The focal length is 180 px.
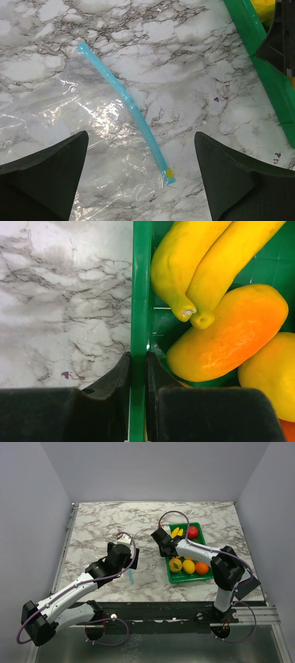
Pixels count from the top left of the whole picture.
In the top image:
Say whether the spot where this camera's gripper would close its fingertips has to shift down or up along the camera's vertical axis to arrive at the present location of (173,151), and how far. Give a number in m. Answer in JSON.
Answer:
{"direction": "down", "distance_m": 0.046}

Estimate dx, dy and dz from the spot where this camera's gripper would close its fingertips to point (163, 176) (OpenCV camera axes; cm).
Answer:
(3.1, 8.7, 14.9)

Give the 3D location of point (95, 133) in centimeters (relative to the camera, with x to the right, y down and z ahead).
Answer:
(-9.2, 3.6, 31.0)

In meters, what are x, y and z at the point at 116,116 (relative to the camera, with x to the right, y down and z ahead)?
(-0.057, 0.006, 0.312)

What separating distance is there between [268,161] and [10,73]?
47.8 cm

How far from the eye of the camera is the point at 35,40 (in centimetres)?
33.3

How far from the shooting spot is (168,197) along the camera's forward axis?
295 millimetres

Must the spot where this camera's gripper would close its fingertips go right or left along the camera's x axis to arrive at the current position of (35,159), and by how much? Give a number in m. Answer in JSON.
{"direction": "left", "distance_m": 0.049}

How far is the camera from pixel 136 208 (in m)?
0.294

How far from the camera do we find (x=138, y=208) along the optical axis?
294 mm

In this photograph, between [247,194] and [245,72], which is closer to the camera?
[247,194]

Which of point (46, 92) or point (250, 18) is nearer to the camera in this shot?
point (250, 18)

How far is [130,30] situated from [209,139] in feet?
0.913

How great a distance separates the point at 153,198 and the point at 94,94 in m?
0.204

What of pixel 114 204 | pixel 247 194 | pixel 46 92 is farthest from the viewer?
pixel 46 92

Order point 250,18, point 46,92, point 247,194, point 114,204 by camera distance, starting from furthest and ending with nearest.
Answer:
1. point 46,92
2. point 114,204
3. point 250,18
4. point 247,194

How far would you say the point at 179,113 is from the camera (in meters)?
0.311

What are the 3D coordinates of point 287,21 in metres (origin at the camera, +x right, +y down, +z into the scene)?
(0.135, -0.089, 0.175)

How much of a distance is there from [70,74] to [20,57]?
102 mm

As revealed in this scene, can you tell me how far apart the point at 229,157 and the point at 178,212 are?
246mm

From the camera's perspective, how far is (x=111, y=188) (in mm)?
299

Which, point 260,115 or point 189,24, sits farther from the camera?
point 189,24

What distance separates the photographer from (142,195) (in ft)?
0.972

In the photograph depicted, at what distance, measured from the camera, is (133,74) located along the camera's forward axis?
0.320m

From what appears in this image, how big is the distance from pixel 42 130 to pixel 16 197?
0.278 m

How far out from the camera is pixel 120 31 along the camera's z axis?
0.331 meters

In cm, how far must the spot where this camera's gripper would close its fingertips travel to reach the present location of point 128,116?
16.6
